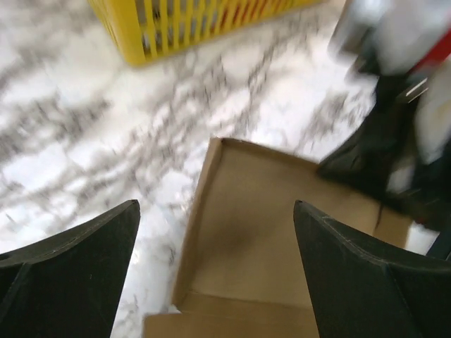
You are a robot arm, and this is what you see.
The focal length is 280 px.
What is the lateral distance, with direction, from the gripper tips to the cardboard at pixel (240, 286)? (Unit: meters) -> right 0.018
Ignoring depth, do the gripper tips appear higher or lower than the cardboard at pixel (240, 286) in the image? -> higher
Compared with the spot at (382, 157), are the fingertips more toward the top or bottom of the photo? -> bottom
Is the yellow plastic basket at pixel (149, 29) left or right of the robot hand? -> left
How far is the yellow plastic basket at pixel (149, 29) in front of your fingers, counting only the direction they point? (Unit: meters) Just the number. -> 0.199
